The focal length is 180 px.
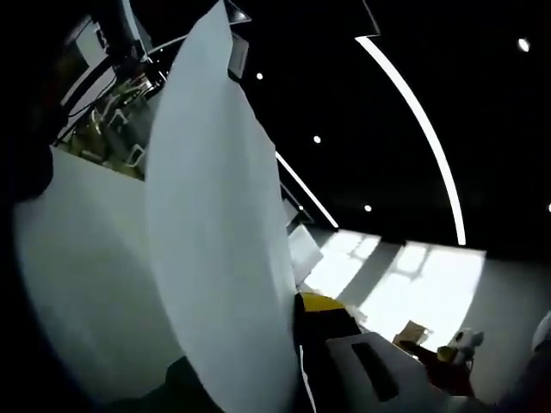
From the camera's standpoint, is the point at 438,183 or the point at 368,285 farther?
the point at 368,285

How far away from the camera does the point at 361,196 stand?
3.566 metres

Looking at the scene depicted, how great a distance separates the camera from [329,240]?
16.924 ft

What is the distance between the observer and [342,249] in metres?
4.379

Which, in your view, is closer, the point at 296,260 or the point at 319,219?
the point at 296,260

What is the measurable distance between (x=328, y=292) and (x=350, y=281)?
52.9 centimetres

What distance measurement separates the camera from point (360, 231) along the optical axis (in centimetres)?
445.2

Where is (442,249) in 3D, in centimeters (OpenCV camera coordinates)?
(256.4, 71.6, 226.0)

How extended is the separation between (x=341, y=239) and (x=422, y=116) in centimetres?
392.9

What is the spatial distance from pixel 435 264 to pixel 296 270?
229.9 centimetres

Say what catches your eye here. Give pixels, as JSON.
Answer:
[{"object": "lifted sheet", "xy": [215, 224]}]

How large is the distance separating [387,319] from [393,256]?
4.237 feet

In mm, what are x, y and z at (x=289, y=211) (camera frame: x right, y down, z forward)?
(-97, 137, 6441)

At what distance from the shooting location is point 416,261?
2553 mm

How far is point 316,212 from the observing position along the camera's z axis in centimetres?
588.6

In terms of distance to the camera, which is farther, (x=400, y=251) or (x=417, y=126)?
(x=400, y=251)

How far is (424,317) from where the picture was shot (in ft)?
5.457

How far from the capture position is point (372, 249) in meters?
3.601
